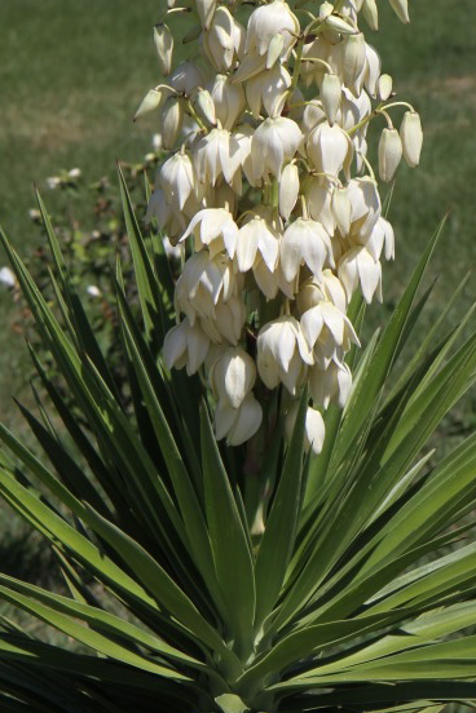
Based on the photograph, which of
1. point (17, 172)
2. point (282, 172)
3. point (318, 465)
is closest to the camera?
point (282, 172)

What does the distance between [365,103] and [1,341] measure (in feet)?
16.8

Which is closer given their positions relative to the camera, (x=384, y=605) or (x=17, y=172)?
(x=384, y=605)

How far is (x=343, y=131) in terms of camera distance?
6.13ft

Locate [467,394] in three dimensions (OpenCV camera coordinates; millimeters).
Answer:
(846, 141, 6491)

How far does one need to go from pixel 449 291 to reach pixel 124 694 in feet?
18.2

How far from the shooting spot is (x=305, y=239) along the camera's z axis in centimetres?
182

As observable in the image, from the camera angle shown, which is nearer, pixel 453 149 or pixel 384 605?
pixel 384 605

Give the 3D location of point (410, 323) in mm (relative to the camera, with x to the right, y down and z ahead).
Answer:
(223, -42, 2275)

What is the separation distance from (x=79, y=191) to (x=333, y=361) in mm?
4274

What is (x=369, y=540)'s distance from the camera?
6.78ft

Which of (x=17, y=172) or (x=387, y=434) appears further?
(x=17, y=172)

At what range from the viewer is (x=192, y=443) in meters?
2.06

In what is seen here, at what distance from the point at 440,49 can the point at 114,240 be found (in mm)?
9569

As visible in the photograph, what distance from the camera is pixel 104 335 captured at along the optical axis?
17.9 feet

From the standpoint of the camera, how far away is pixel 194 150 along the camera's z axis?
189cm

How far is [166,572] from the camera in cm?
196

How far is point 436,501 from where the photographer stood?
2.04 m

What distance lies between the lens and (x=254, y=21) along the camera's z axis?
1.84 meters

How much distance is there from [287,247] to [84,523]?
394 mm

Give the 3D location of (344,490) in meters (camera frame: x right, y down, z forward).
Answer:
(0.13, 0.16, 2.10)

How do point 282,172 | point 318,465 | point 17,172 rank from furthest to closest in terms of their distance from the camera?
point 17,172
point 318,465
point 282,172

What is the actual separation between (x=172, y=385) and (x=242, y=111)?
36 cm
